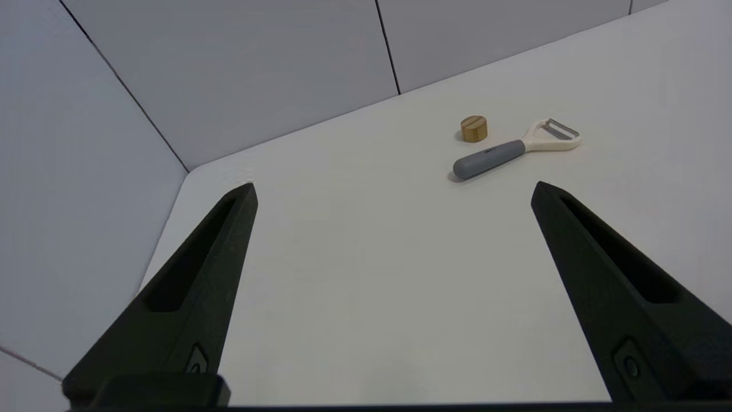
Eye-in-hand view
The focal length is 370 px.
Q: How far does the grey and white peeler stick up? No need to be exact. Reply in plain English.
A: In this pose, the height of the grey and white peeler is 22 mm.
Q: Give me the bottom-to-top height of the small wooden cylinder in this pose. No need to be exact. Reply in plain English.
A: The small wooden cylinder rises 23 mm from the tabletop.
